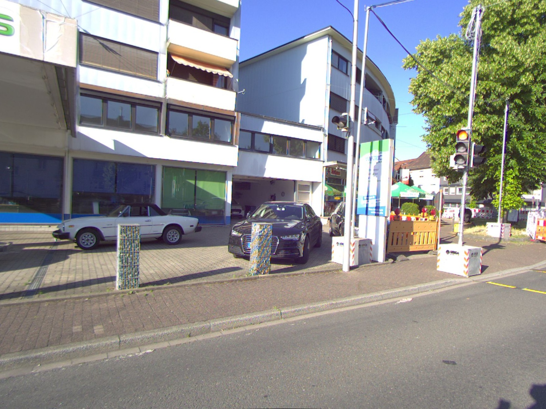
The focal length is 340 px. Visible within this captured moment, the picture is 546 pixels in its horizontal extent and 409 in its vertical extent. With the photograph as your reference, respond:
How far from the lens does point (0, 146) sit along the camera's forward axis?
13.6 metres

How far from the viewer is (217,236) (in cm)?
1225

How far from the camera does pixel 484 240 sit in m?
13.5

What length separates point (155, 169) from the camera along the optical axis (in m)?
16.5

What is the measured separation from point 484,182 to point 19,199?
91.2ft

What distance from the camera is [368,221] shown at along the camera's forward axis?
885 centimetres

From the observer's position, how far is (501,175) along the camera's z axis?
1638 centimetres

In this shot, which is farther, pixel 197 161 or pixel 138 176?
pixel 197 161

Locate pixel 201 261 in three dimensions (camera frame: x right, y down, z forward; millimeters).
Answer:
(-1592, 1244, 7610)

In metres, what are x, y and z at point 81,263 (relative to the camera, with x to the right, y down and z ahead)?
(-3.99, 1.18, 7.15)

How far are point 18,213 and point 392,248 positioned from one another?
14.4m

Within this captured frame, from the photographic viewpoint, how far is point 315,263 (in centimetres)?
780

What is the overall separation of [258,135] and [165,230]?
1438cm

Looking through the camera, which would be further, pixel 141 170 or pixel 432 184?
pixel 432 184

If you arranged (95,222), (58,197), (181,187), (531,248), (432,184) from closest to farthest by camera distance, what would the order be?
(95,222), (531,248), (58,197), (181,187), (432,184)

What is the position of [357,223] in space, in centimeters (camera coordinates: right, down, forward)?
(233, 51, 915)

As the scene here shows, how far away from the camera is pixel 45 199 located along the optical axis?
47.2 feet

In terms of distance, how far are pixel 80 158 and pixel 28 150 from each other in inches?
70.9

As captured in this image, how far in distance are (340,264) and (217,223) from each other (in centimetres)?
1098

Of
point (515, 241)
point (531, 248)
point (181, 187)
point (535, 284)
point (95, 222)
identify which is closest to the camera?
point (535, 284)

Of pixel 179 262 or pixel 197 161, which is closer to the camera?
pixel 179 262

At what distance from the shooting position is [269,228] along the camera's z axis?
7422mm

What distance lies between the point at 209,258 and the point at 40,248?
15.8 feet
